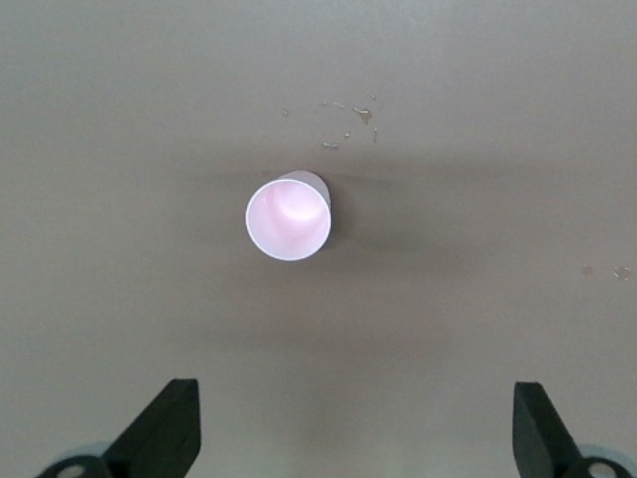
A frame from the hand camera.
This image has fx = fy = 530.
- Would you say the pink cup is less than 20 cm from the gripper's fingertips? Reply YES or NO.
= NO
